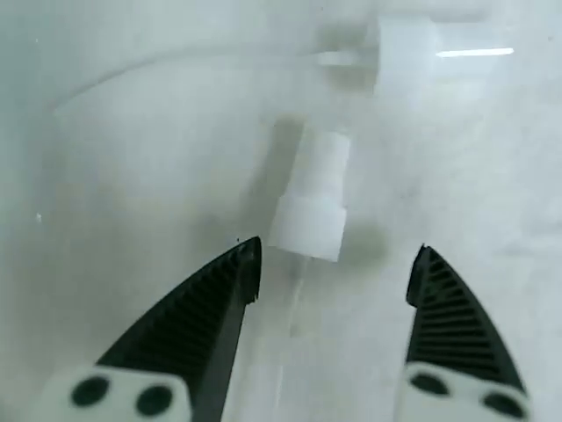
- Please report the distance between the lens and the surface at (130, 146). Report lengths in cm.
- 15.2 cm
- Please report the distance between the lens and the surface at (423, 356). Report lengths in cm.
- 8.5 cm
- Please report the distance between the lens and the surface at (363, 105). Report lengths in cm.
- 14.7 cm
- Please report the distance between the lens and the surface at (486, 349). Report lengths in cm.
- 8.6 cm
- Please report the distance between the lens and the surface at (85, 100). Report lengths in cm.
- 15.6 cm
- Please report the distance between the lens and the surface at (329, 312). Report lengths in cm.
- 14.0 cm
